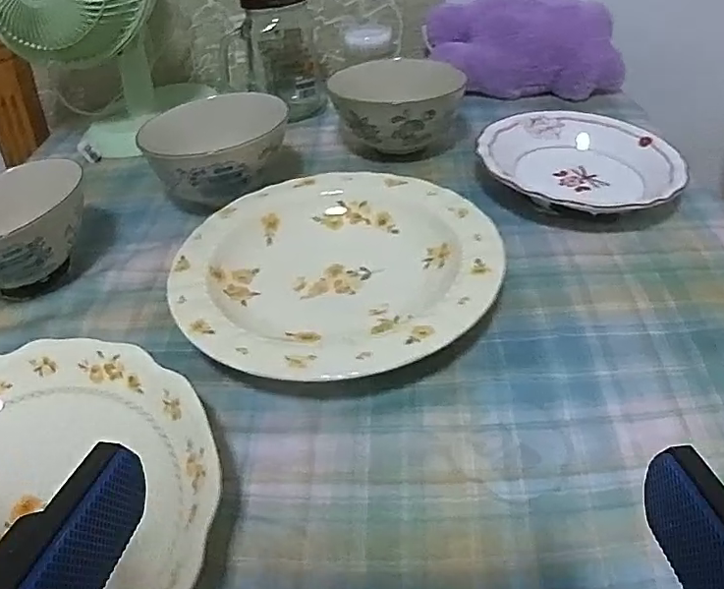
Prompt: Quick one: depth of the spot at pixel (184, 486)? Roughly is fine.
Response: 26 centimetres or so.

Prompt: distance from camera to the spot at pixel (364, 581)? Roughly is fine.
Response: 23 centimetres from the camera.

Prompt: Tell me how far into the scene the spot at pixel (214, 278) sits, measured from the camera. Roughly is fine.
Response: Depth: 37 centimetres.

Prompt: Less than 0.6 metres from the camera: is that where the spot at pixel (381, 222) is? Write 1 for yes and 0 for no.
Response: 1

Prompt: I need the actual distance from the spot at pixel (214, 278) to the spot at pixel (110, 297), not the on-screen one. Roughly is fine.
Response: It's about 9 centimetres.

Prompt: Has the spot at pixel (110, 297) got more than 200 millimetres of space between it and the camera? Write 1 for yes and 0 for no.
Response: 1

